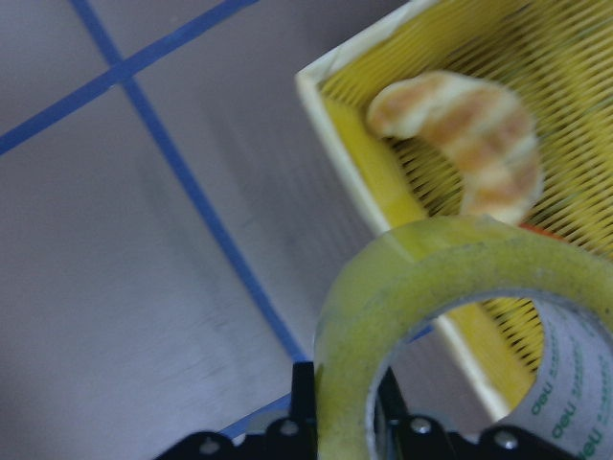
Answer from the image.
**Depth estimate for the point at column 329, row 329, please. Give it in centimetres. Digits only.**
13.7

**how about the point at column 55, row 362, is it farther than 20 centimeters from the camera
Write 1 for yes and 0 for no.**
1

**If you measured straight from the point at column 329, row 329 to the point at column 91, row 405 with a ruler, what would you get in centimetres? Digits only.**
24.1

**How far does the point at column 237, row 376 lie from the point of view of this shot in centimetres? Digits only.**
29.8

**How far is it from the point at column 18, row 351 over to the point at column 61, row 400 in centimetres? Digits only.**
4.3

